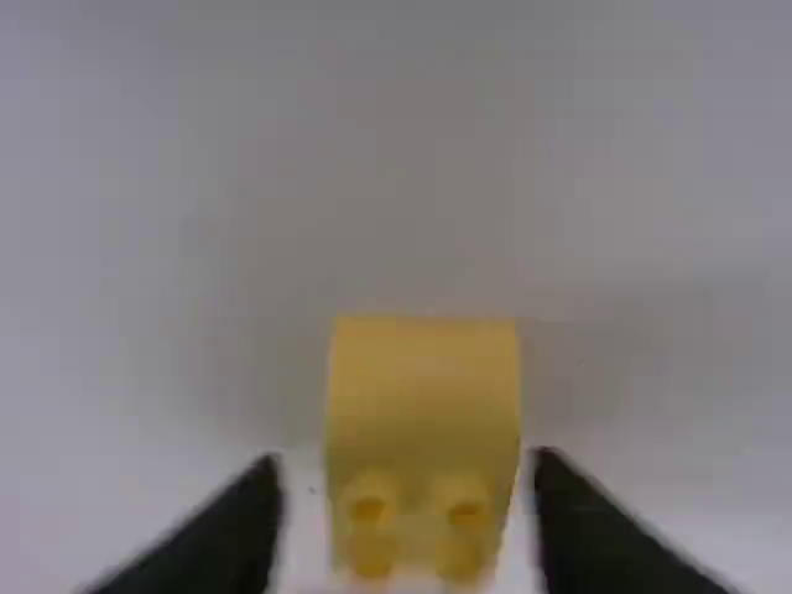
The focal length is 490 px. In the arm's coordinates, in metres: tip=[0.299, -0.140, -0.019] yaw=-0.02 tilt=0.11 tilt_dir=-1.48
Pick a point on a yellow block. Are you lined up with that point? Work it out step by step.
Yellow block: pixel (421, 422)
Where the gripper would land: (409, 477)
Offset right in the picture ~ 0.003 m
Offset up in the picture ~ 0.024 m
Picture right, in the arm's axes = (cos(yaw), sin(yaw)) = (cos(-0.02), sin(-0.02)) = (1.000, -0.020)
Picture up, in the arm's axes = (-sin(yaw), cos(yaw)) = (0.020, 1.000)
Move = offset right * picture right + offset up * picture up = 0.003 * (1.000, -0.020) + 0.024 * (0.020, 1.000) = (0.003, 0.024) m
New position = tip + move = (0.299, -0.140) + (0.003, 0.024) = (0.302, -0.116) m
Distance to move = sqrt(0.003**2 + 0.024**2) = 0.024 m
Lined up (within 0.02 m)? 0.024 >= 0.02, so no
